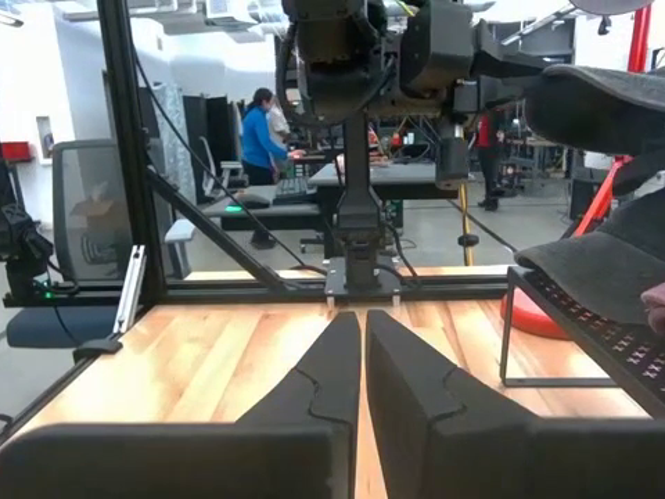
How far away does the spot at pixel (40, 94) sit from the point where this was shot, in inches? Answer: 171.8 inches.
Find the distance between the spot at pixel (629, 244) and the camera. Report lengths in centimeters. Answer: 33.6 centimeters.
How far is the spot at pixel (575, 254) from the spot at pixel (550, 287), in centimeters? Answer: 5.4 centimeters.
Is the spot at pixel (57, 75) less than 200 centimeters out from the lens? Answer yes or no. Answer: No.
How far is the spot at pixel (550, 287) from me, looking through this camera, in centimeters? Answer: 40.0 centimeters.
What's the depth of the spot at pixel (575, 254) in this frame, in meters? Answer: 0.355 meters.
